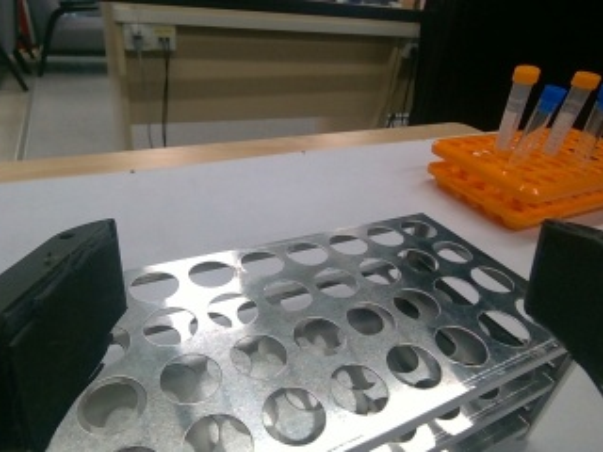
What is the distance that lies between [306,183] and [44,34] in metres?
3.568

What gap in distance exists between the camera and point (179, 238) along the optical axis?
31.6cm

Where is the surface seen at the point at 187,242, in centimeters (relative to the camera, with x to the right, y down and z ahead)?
(-8.8, 1.2, 31.2)

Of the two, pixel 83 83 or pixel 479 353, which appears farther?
pixel 83 83

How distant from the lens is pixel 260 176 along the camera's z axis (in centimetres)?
43.0

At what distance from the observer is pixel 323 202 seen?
1.302 feet

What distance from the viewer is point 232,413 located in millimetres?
116

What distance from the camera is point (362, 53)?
69.63 inches

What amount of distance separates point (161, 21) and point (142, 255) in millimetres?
1317

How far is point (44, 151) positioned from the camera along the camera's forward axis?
1998 millimetres

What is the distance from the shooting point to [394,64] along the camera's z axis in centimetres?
183.1

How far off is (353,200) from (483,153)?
144 millimetres

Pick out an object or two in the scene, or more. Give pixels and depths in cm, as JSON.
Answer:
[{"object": "rack", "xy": [306, 319], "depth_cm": 15.1}]

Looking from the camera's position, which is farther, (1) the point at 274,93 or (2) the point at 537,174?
(1) the point at 274,93

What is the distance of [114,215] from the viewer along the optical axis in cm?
33.1

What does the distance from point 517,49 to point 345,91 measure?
0.726 m

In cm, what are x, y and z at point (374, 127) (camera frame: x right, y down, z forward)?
(34.6, -47.6, 198.8)

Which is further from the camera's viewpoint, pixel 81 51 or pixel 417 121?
pixel 81 51
